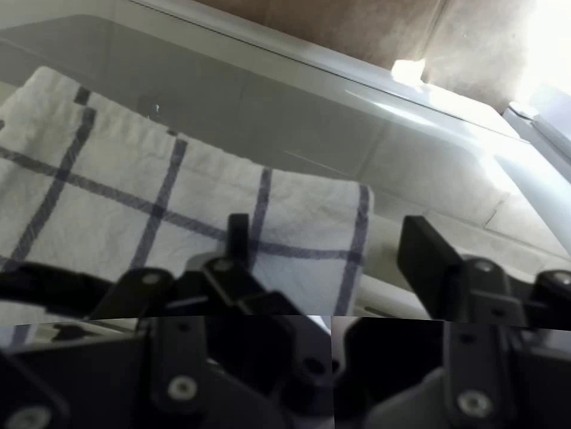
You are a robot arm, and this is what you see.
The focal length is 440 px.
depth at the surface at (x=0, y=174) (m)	0.161
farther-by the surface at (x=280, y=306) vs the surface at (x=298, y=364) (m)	0.022
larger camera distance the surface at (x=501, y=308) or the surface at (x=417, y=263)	surface at (x=417, y=263)
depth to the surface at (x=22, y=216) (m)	0.161
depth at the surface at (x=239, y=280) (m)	0.113
